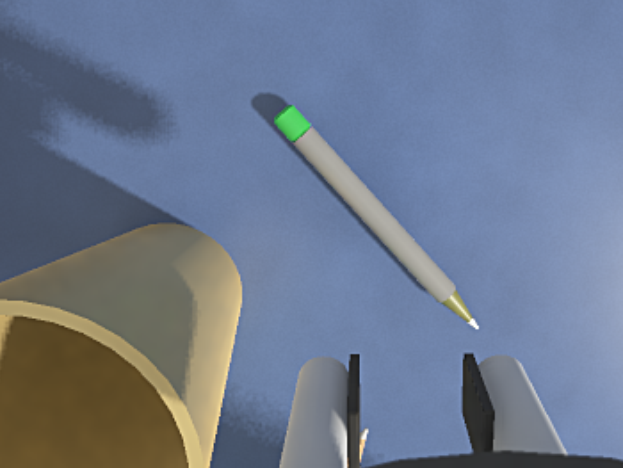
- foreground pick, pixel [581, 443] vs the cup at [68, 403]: the cup at [68, 403]
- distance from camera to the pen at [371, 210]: 19.5 cm
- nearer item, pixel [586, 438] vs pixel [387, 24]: pixel [387, 24]
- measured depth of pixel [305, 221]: 20.7 cm
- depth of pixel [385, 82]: 19.2 cm
